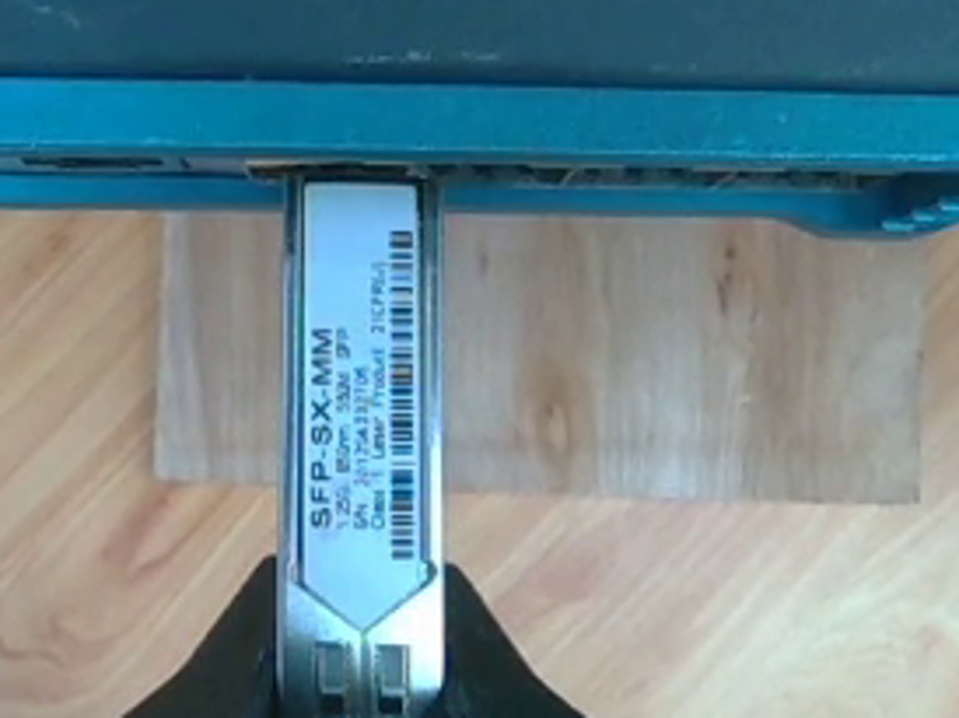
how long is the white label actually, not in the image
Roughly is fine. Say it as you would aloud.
thirty-seven millimetres

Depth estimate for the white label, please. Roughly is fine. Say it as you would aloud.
one hundred fifteen millimetres

